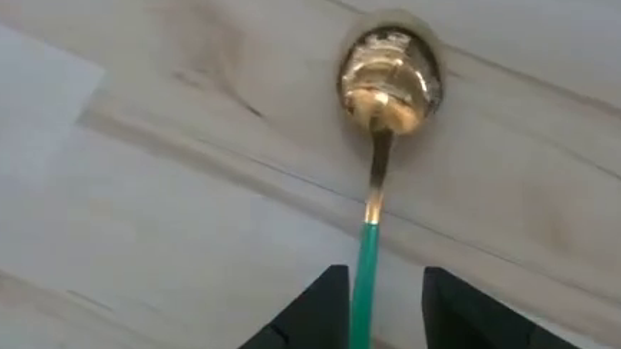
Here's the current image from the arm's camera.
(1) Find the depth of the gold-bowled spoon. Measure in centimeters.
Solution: 13.8 cm from the camera.
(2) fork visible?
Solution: no
